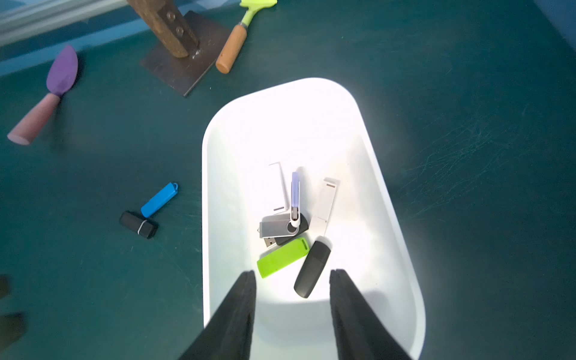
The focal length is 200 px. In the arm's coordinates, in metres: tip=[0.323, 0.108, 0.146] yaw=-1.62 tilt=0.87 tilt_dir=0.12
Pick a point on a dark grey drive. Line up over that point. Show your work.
Dark grey drive: at (311, 269)
Going straight down, the gripper lands at: (310, 274)
Offset right in the image: about 0.001 m
Offset up in the image: about 0.005 m
Image right, in the arm's axes = (cos(yaw), sin(yaw)) = (cos(-1.62), sin(-1.62)) = (-0.049, -0.999)
Image up, in the arm's axes = (-sin(yaw), cos(yaw)) = (0.999, -0.049)
Move = offset right * image right + offset up * image up = 0.001 * (-0.049, -0.999) + 0.005 * (0.999, -0.049) = (0.005, -0.001) m
Goal = tip + move = (0.323, 0.108) + (0.005, -0.001) = (0.328, 0.107) m
Distance to move = sqrt(0.005^2 + (-0.001)^2) = 0.005 m
Lined up to begin with (within 0.02 m)? 0.005 < 0.02, so yes
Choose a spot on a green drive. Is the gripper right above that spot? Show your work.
Green drive: at (282, 257)
Going straight down, the gripper lands at: (310, 274)
Offset right in the image: about -0.031 m
Offset up in the image: about 0.016 m
Image right, in the arm's axes = (cos(yaw), sin(yaw)) = (cos(-1.62), sin(-1.62)) = (-0.049, -0.999)
Image up, in the arm's axes = (-sin(yaw), cos(yaw)) = (0.999, -0.049)
Move = offset right * image right + offset up * image up = -0.031 * (-0.049, -0.999) + 0.016 * (0.999, -0.049) = (0.018, 0.030) m
Goal = tip + move = (0.323, 0.108) + (0.018, 0.030) = (0.341, 0.138) m
Distance to move = sqrt(0.018^2 + 0.030^2) = 0.035 m
Lined up (within 0.02 m)? 0.035 >= 0.02, so no
